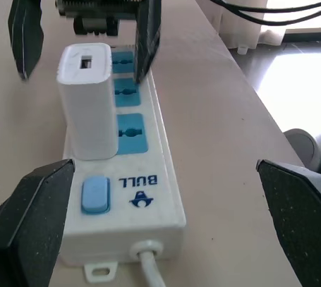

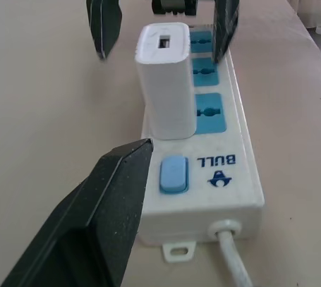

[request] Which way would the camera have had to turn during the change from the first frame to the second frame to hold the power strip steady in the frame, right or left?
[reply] Right.
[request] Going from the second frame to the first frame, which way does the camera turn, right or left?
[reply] Right.
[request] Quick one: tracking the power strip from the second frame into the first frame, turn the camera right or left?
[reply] Left.
